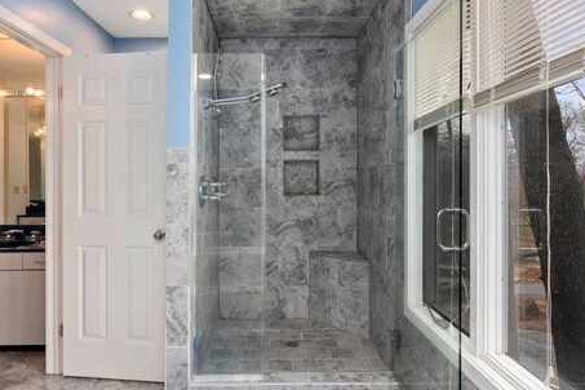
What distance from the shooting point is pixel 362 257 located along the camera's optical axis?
349cm

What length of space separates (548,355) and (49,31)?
3129mm

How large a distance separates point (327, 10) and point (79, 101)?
6.14 ft

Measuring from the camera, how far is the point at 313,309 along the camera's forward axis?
369 centimetres

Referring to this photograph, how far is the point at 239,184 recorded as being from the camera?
107 inches

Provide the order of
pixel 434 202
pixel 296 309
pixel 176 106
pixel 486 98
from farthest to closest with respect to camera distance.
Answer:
pixel 296 309
pixel 176 106
pixel 434 202
pixel 486 98

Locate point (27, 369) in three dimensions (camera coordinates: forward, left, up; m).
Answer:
(2.94, 1.83, -1.21)

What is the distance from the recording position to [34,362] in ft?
10.1

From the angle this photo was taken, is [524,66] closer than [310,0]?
Yes

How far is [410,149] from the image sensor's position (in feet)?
7.47

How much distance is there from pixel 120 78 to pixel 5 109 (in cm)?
173

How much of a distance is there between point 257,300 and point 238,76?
143 centimetres

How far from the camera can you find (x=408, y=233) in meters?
2.32

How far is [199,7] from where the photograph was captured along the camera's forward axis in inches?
107

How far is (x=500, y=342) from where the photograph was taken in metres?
1.66

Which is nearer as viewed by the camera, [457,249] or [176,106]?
[457,249]

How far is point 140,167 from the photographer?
277 centimetres

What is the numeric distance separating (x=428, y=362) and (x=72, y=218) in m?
2.34

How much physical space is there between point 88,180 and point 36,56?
1.47 m

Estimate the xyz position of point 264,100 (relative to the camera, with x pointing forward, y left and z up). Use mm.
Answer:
(2696, 181, 605)

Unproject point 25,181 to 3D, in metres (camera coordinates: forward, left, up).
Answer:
(3.76, 2.37, 0.12)

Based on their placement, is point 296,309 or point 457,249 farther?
point 296,309

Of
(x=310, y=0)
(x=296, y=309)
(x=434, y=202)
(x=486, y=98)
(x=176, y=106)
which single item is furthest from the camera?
(x=296, y=309)
